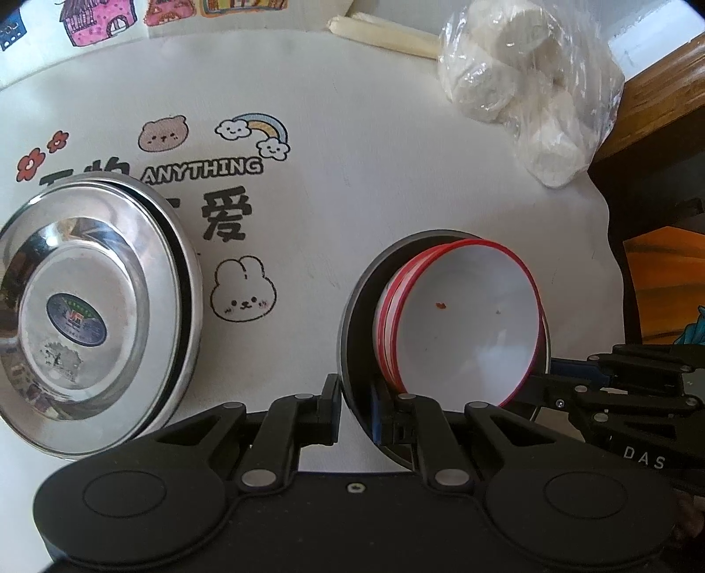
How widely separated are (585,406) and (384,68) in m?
0.33

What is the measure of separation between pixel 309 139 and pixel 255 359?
0.17m

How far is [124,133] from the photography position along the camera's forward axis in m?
0.18

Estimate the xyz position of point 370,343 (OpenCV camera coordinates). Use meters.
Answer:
(0.006, 0.018, 0.142)

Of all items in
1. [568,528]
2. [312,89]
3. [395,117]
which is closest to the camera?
[568,528]

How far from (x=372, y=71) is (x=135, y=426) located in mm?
342

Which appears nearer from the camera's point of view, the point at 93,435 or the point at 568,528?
the point at 568,528

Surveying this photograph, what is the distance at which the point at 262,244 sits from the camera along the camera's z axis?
207mm

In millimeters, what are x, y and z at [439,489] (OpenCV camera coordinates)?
(17, 38, 57)

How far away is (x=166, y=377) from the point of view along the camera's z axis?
148 mm

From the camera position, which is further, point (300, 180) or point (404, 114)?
point (404, 114)

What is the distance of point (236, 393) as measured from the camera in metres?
0.19

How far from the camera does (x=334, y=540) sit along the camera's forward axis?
0.04 m

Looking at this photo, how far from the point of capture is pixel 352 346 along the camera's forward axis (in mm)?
140

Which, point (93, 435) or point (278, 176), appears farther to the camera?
point (278, 176)

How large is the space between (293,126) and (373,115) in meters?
0.07

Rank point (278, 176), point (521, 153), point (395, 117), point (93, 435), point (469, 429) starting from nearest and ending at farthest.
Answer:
point (469, 429) → point (93, 435) → point (278, 176) → point (395, 117) → point (521, 153)

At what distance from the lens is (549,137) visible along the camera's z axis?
251mm

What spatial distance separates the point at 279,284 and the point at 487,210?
0.641 feet

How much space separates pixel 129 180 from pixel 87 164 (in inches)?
2.96

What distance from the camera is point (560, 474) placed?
55 mm

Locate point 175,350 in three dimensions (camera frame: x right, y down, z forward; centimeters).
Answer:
(-9.4, 2.6, 15.2)

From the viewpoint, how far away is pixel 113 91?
18.0 cm
